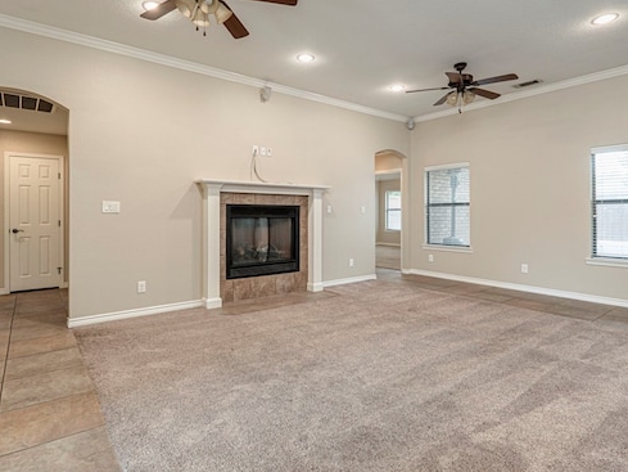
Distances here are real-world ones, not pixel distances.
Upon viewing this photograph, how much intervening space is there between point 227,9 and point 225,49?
5.06 feet

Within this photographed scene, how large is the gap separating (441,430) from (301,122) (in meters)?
4.61

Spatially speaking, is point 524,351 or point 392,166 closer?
point 524,351

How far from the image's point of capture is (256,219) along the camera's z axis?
17.4 ft

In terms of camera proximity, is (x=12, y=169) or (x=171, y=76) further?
(x=12, y=169)

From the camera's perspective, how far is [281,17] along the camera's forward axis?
344 cm

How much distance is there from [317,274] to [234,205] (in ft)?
5.55

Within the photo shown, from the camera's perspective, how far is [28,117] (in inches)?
203

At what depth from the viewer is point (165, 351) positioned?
3.16 meters

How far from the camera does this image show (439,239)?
7.05 metres

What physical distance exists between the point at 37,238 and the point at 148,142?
130 inches

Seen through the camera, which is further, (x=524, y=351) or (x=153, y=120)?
(x=153, y=120)

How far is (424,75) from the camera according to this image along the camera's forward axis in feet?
16.3

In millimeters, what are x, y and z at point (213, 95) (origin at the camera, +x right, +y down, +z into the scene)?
(-1302, -1817, 4732)

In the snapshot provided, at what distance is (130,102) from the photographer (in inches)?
161

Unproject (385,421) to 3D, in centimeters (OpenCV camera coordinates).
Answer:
(40, 105, 216)

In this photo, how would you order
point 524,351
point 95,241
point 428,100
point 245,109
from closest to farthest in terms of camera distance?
1. point 524,351
2. point 95,241
3. point 245,109
4. point 428,100

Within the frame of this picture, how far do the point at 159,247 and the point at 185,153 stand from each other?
1.18m

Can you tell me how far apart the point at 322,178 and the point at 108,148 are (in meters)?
3.09

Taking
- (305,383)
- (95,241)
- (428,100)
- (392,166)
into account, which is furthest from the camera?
(392,166)

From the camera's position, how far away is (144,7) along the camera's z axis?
3.26m

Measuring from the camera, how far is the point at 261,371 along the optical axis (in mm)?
2810

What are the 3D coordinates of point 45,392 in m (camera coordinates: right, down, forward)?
(-1.77, 1.03, 2.44)
